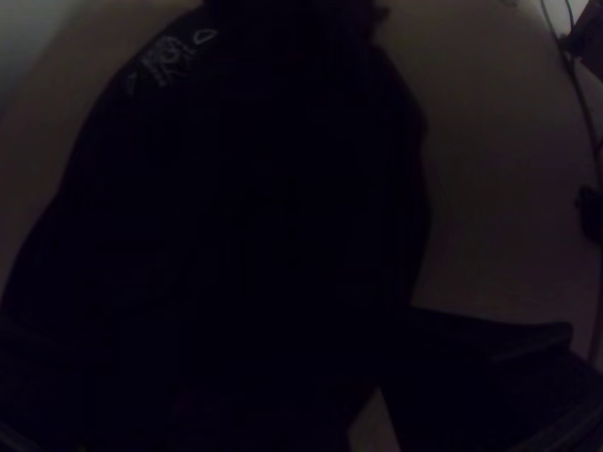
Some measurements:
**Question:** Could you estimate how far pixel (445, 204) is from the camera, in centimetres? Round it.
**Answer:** approx. 17 cm

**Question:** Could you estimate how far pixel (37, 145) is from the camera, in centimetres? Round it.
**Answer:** approx. 21 cm

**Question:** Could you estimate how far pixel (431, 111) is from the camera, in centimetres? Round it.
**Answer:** approx. 18 cm

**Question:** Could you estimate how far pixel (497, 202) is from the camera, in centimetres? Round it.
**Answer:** approx. 16 cm

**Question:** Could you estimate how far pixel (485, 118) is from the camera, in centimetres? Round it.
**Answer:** approx. 18 cm

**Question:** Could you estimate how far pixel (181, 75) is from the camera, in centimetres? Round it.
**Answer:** approx. 17 cm

